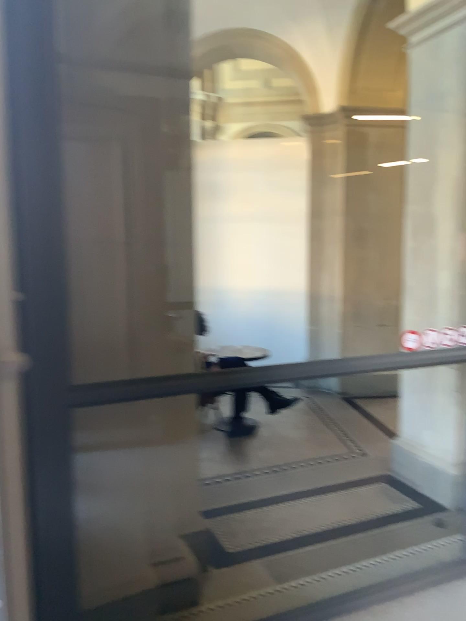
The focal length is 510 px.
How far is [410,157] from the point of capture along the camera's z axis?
11.8 ft

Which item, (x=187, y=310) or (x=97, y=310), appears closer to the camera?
(x=97, y=310)

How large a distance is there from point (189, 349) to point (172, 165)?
89 centimetres

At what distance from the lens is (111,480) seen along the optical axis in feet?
6.95

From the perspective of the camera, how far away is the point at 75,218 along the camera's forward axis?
1.94 m

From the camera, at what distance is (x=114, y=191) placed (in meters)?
2.01

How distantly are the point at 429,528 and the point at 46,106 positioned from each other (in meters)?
2.99

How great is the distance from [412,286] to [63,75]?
8.82 feet

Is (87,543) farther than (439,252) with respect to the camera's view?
No

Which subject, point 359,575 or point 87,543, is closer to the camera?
point 87,543

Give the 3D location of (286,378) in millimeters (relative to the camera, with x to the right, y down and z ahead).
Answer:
(230, 317, 2182)

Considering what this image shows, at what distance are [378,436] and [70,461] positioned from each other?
341 centimetres

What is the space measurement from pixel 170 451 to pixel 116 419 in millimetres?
451

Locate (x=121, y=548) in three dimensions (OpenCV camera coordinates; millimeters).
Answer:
(-467, 1033, 2174)

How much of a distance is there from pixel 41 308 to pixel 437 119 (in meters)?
2.88

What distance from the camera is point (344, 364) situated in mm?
2299

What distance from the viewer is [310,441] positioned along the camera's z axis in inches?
176

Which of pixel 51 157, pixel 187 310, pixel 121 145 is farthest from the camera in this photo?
pixel 187 310

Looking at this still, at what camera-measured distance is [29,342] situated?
1.65 m

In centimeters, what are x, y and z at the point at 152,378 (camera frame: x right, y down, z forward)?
(-31, 29, 200)

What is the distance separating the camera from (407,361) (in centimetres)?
238

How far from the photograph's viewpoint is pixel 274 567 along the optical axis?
8.88 feet

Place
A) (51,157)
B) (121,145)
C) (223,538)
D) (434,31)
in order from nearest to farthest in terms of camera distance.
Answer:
(51,157), (121,145), (223,538), (434,31)
